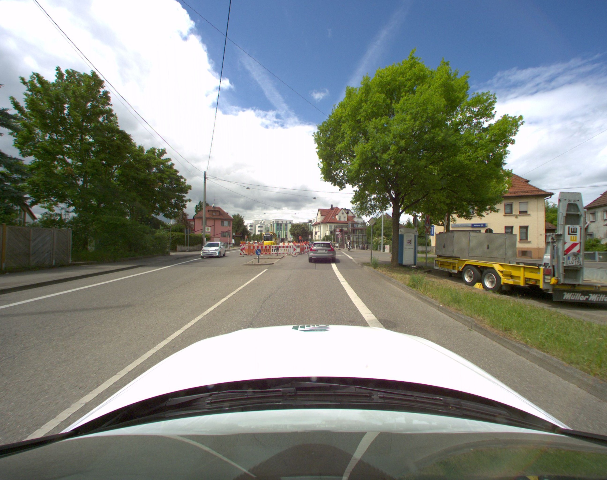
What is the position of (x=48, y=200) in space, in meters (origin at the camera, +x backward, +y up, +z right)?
(-15.06, 2.46, -17.17)

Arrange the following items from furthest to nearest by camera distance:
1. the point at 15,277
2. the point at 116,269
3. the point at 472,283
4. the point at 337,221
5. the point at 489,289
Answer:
the point at 337,221 > the point at 116,269 > the point at 15,277 > the point at 472,283 > the point at 489,289

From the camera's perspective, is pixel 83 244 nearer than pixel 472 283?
No

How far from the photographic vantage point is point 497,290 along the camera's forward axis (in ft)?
22.0

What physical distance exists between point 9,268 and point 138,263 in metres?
5.78

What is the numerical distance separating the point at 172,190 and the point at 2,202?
1225 centimetres

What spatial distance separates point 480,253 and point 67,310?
43.3ft

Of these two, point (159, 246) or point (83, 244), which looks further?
point (159, 246)

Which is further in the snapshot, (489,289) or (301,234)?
(301,234)

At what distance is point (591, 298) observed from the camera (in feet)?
18.7

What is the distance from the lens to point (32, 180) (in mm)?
13533

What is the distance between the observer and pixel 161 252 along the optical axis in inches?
857

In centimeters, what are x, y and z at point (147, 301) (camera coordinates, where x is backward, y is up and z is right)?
(-587, -159, -415)

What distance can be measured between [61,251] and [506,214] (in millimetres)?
41116

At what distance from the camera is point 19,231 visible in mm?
9861

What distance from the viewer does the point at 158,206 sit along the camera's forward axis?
76.1ft

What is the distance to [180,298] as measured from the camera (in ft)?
20.0

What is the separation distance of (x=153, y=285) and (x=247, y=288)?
3.73 metres

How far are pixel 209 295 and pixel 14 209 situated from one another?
11.3 meters

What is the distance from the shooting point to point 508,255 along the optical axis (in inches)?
363

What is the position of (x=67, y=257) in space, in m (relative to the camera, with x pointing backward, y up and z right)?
(-11.95, -0.98, -12.64)

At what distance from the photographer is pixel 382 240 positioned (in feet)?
115

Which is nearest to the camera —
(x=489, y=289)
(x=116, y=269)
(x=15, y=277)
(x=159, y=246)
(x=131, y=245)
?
(x=489, y=289)
